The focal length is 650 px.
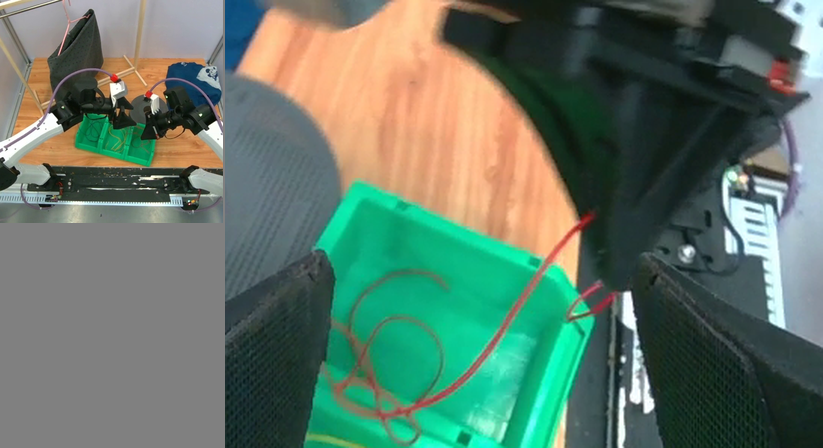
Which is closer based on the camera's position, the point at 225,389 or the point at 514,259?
the point at 225,389

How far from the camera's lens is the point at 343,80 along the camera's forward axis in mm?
521

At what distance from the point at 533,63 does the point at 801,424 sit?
102 mm

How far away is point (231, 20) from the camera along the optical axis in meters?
0.514

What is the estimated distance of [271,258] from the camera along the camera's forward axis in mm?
381

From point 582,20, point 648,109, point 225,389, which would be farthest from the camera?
point 648,109

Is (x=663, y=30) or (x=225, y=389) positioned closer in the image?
(x=225, y=389)

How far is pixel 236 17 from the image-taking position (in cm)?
51.6

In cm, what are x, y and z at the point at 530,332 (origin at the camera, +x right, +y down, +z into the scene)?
(0.4, 7.6, 46.5)

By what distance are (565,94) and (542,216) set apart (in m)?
0.345

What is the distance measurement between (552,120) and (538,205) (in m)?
0.321

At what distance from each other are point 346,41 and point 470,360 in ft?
0.938

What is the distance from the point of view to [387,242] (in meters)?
0.439

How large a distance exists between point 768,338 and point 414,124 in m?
0.449

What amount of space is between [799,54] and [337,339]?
0.338 m

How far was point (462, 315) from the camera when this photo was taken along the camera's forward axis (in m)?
0.462

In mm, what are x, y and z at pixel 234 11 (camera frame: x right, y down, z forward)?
(-242, -178, 518)

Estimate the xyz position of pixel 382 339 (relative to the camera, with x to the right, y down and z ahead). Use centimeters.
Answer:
(-9.6, 7.8, 44.1)

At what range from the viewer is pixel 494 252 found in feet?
1.329

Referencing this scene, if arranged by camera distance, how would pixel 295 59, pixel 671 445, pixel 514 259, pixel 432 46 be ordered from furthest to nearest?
1. pixel 432 46
2. pixel 295 59
3. pixel 514 259
4. pixel 671 445

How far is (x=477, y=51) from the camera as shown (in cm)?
16.4

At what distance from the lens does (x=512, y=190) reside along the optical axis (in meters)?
0.515

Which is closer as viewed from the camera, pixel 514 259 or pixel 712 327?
pixel 712 327
